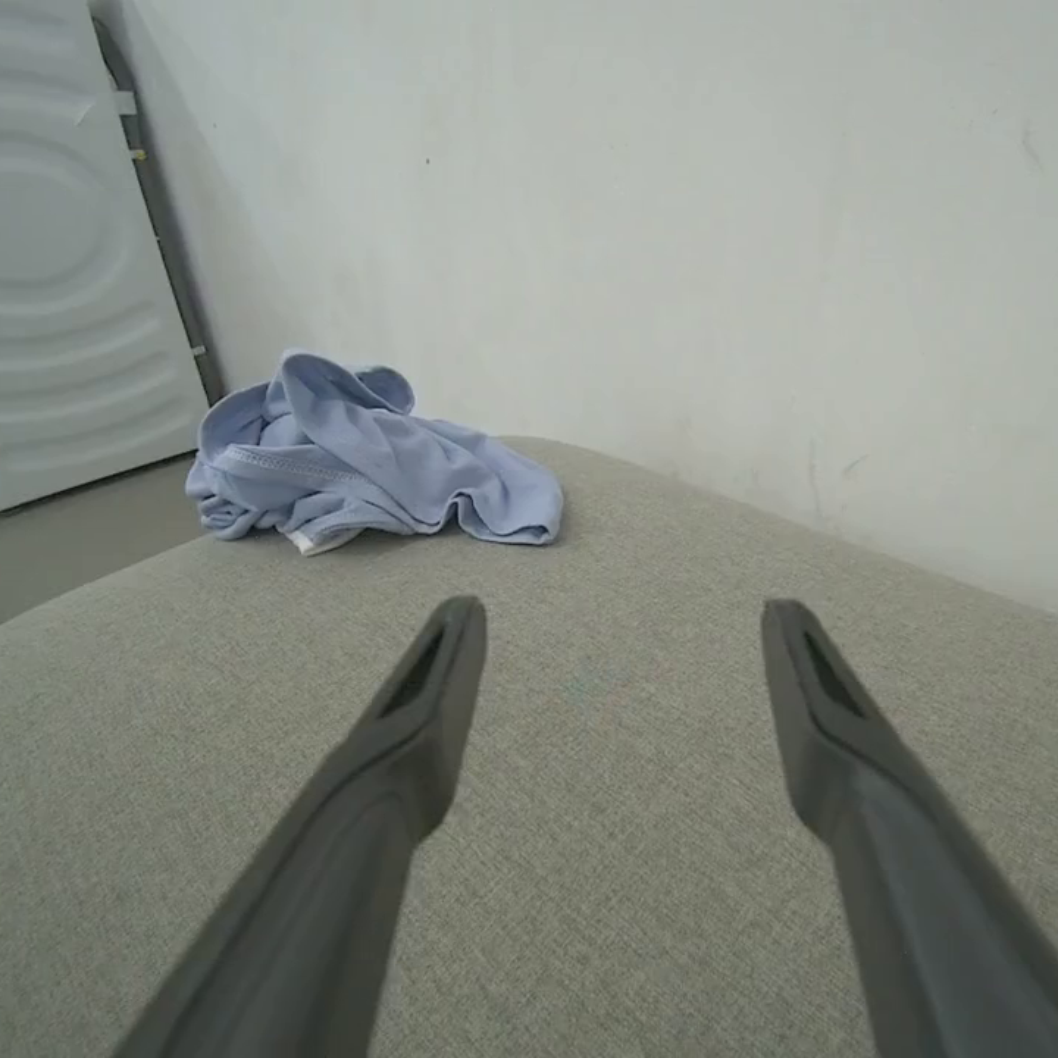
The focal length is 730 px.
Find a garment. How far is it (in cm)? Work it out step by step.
Position in the image: (353, 454)
Endpoints: (198, 434), (565, 499)
Apparent span = √((565 - 198)² + (499 - 434)²) = 373 px
Actual span ≈ 23.6 cm
Depth = focal length × actual span / apparent span = 730 × 23.6 / 373 = 46.2 cm
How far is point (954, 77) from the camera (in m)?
0.43
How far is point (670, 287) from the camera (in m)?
0.65
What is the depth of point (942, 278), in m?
0.48
